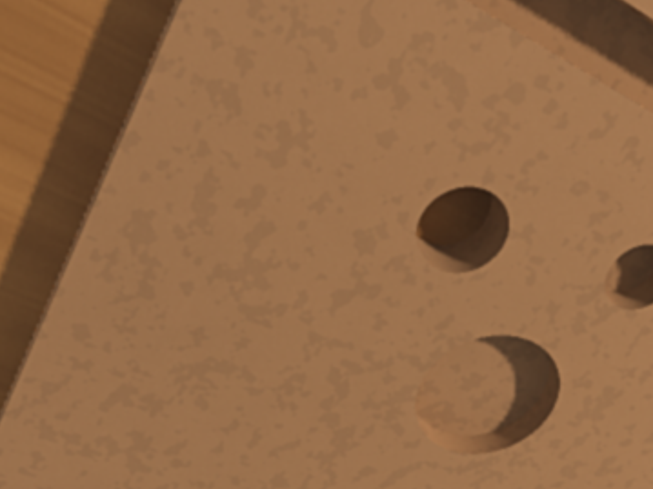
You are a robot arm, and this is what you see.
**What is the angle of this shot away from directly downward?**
28°.

